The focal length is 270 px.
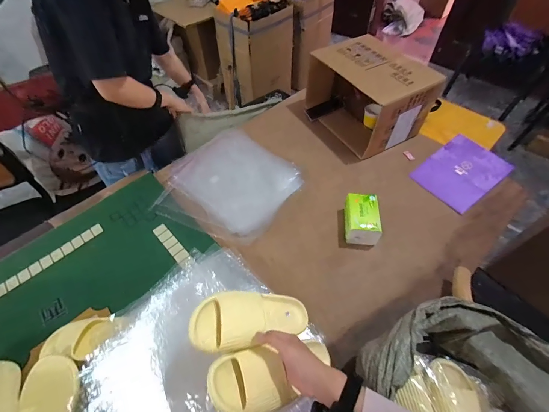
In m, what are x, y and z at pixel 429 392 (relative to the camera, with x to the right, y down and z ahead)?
(0.294, 0.354, 0.512)

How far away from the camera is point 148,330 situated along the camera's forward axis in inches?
24.56

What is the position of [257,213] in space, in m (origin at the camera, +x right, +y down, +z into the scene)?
(-0.051, 0.023, 0.838)

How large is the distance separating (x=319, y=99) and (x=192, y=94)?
1.694 feet

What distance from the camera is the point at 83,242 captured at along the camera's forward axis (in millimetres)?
807

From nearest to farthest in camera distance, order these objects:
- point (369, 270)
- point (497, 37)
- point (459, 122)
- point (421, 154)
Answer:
1. point (369, 270)
2. point (421, 154)
3. point (459, 122)
4. point (497, 37)

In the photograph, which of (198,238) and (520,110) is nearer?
(198,238)

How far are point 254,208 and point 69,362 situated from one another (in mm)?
565

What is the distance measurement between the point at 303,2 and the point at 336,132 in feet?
3.714

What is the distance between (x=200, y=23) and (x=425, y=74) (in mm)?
1584

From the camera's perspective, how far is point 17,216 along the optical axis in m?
1.138

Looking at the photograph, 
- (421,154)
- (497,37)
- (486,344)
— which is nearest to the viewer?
(486,344)

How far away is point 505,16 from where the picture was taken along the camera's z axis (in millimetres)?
1507

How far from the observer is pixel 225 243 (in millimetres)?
778

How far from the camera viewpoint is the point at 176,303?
0.665 m

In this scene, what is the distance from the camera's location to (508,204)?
0.879m

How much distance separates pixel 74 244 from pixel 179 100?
1.831 ft

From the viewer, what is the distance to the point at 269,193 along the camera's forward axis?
0.868 meters

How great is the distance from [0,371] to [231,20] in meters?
1.797

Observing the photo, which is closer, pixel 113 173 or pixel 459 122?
pixel 113 173

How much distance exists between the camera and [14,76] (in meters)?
1.837

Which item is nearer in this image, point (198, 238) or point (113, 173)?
point (198, 238)

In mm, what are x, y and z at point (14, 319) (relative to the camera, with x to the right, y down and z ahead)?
(-694, 303, 720)
